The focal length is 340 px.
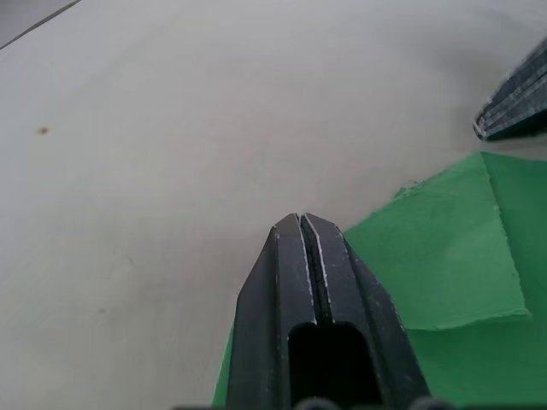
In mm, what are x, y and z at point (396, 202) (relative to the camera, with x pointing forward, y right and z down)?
(107, 39, 0)

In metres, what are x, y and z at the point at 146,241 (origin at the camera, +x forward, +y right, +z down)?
(0.107, -0.040, 0.012)

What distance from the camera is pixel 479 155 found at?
0.119 meters

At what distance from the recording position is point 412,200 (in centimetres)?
10.7

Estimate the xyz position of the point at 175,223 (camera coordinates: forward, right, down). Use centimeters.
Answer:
(11.0, -3.2, 0.6)

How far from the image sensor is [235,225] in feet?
0.359

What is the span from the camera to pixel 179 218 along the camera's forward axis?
0.111m

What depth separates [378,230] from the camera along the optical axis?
101 millimetres

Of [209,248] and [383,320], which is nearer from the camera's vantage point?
[383,320]

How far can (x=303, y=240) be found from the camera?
0.074m

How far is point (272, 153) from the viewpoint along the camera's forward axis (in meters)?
0.127

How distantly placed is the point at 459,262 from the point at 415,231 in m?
0.014

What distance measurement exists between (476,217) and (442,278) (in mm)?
24

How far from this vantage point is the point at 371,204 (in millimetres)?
109

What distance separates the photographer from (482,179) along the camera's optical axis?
110mm

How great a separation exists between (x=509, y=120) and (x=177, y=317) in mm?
120

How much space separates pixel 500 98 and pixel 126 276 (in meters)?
0.134

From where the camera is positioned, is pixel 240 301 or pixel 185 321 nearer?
pixel 240 301

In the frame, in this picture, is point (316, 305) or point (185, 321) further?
point (185, 321)

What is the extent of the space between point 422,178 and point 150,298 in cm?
9.5

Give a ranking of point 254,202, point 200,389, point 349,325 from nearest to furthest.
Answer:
1. point 349,325
2. point 200,389
3. point 254,202

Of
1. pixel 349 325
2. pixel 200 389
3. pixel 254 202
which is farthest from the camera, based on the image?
pixel 254 202

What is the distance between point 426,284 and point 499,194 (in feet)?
0.139
